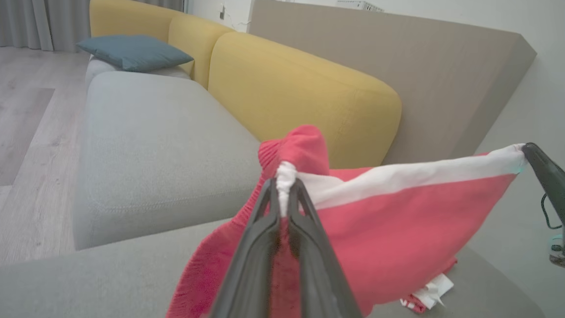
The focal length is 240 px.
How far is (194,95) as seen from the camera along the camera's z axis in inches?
46.80

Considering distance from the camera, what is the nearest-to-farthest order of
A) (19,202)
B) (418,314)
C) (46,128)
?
(418,314) < (19,202) < (46,128)

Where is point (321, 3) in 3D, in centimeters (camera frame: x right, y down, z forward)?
(23.8, -95.6, 147.8)

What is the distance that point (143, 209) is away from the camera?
0.517 meters

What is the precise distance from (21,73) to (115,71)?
128.1cm

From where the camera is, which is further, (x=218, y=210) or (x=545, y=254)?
(x=545, y=254)

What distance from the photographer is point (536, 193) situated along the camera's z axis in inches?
29.07

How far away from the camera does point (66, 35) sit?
2571mm

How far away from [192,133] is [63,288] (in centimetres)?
56.1

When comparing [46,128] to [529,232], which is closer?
[529,232]

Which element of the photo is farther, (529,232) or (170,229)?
(529,232)

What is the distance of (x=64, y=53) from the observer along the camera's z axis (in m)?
2.543

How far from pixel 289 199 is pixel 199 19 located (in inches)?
84.24

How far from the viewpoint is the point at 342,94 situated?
0.688 metres

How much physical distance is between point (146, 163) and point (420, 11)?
3.953 ft

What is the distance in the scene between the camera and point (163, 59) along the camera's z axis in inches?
56.65

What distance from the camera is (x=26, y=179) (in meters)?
0.903

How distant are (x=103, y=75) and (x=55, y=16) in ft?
7.516

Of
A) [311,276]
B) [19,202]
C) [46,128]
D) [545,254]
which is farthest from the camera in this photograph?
[46,128]

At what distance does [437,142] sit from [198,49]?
149.8cm

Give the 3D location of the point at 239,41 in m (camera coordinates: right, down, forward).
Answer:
(-0.218, -0.601, 1.231)

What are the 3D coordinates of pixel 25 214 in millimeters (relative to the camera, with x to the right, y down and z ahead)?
(-880, 190, 768)

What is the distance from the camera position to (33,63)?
2.046 m
